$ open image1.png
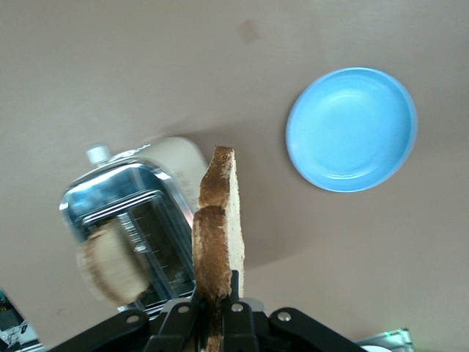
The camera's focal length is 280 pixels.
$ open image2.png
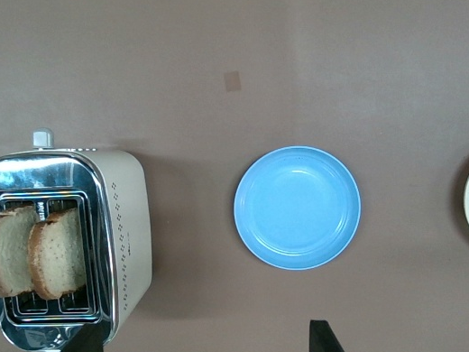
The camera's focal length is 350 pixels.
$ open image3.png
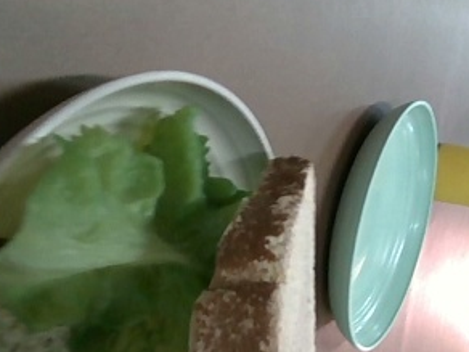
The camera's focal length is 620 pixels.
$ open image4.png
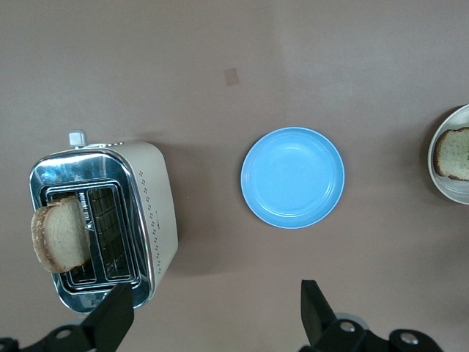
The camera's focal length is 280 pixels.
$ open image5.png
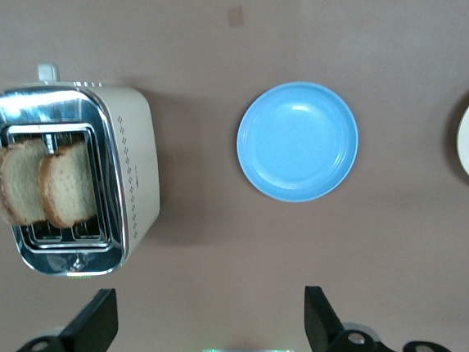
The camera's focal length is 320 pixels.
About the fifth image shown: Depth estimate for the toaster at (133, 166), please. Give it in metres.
0.43 m

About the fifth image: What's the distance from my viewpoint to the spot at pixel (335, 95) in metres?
0.50 m

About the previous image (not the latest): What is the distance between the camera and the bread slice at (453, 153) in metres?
0.54 m

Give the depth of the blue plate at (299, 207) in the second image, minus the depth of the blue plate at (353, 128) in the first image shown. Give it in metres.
0.10 m

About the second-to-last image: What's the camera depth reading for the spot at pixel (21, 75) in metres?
0.54 m

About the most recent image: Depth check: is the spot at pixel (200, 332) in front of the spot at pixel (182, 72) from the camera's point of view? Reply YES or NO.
NO

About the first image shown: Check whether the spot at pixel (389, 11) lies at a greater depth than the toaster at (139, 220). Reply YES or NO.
YES

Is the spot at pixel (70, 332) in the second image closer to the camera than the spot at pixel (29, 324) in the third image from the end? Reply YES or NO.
NO

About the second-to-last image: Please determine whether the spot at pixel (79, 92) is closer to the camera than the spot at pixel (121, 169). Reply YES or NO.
NO

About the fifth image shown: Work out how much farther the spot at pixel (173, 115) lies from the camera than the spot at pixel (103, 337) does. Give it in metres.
0.41 m

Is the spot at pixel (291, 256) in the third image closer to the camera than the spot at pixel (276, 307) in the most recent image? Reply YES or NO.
YES

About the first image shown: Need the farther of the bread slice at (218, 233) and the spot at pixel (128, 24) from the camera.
The spot at pixel (128, 24)

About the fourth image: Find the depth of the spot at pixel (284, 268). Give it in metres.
0.60 m

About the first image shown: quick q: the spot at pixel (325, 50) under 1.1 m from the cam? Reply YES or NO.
YES

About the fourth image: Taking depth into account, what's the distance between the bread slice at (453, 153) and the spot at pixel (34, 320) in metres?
0.95 m

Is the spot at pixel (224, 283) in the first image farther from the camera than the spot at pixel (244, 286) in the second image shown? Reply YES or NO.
NO

